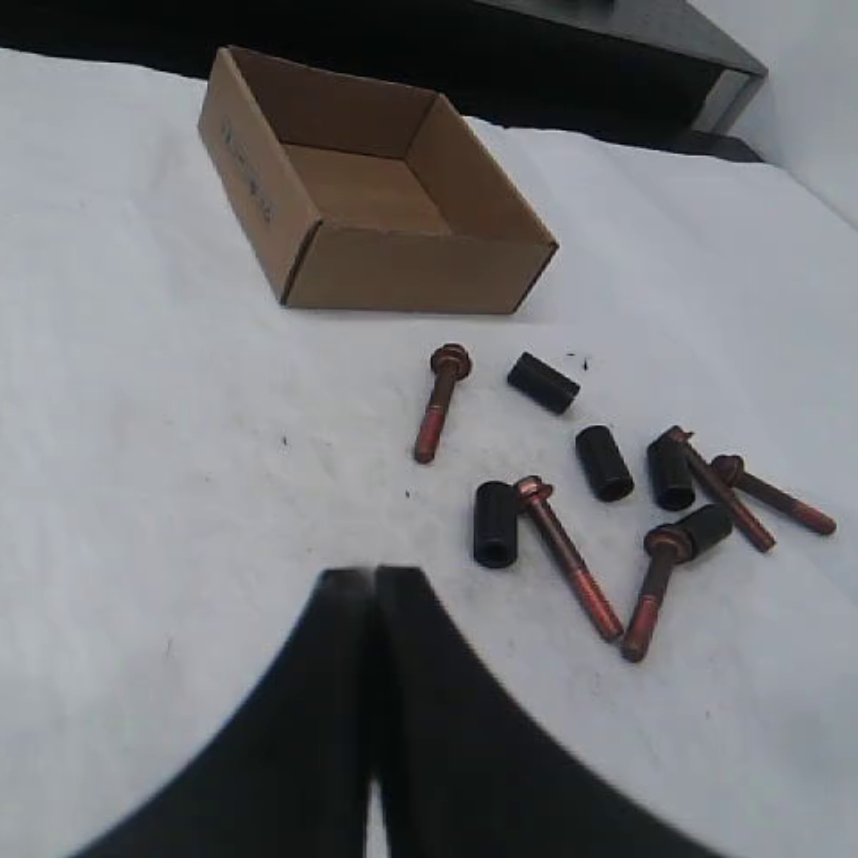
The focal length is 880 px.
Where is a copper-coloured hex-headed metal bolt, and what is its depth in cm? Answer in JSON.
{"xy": [531, 490], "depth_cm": 37.5}
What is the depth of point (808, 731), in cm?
35.2
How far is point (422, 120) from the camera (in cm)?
55.3
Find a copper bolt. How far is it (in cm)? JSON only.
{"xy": [730, 465], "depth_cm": 43.9}
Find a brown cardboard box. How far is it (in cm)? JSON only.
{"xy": [372, 204], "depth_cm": 51.8}
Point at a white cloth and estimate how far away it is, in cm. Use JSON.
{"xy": [83, 465], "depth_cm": 30.7}
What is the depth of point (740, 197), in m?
0.763
